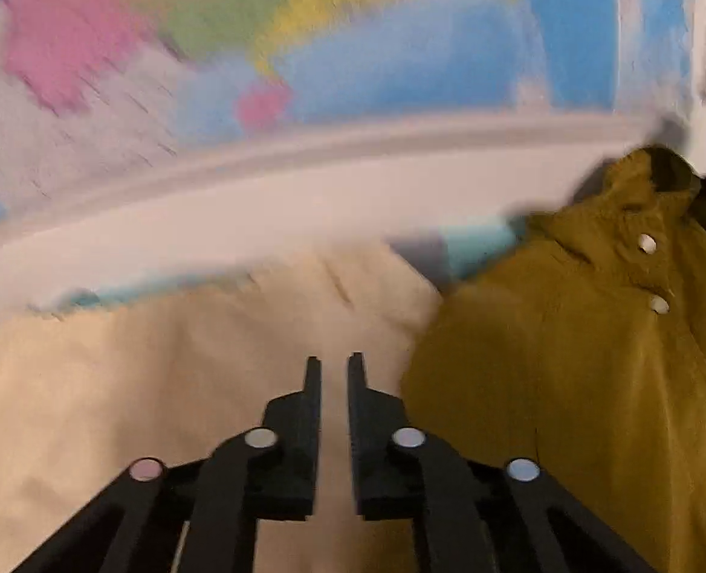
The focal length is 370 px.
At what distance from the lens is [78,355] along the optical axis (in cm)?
23.2

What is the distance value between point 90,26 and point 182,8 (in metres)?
0.059

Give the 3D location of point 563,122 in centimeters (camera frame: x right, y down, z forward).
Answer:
(18.7, -14.0, 26.7)

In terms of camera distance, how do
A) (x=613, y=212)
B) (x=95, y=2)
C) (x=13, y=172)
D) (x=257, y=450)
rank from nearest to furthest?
1. (x=257, y=450)
2. (x=95, y=2)
3. (x=13, y=172)
4. (x=613, y=212)

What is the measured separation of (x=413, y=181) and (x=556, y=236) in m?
0.134

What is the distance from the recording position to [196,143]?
0.226 meters

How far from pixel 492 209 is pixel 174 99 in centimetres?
28.3

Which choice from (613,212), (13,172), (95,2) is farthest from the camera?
(613,212)

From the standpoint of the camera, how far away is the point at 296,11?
0.552ft

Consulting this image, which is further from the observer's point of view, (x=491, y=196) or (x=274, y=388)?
(x=491, y=196)

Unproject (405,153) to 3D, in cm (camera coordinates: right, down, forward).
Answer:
(4.1, -10.1, 27.1)

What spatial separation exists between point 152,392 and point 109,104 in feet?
0.624

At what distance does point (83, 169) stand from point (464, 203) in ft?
1.046

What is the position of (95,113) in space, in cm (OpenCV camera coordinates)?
(-16.8, -11.4, 18.4)

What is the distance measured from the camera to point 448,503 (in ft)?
0.201

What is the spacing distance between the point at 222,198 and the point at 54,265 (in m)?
0.192

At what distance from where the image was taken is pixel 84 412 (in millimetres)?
200

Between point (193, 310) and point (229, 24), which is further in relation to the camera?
point (193, 310)

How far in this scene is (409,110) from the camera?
0.238 meters

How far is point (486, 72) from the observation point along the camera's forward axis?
0.719 feet

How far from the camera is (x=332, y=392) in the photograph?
0.199 metres

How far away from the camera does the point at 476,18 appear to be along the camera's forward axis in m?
0.184

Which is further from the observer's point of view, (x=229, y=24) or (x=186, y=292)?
(x=186, y=292)
